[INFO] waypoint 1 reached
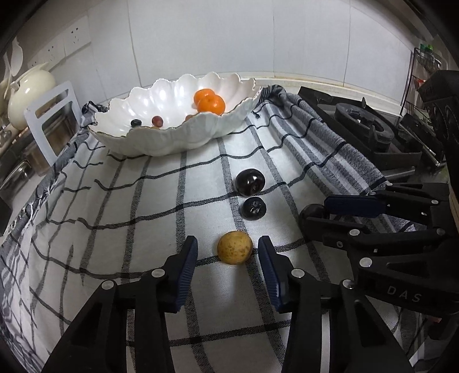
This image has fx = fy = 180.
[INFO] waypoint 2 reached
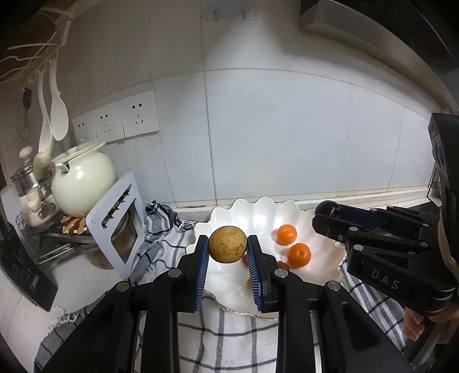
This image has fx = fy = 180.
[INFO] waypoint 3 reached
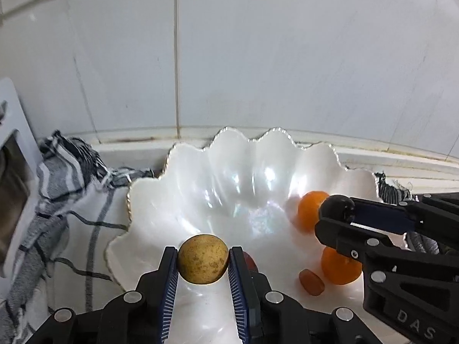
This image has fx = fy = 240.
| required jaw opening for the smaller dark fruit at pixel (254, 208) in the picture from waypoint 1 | 0.024 m. |
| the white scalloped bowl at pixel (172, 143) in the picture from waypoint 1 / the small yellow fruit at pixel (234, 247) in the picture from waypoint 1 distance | 0.130 m. |
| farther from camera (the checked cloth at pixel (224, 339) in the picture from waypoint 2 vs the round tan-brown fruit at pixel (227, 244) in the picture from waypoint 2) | The checked cloth. |
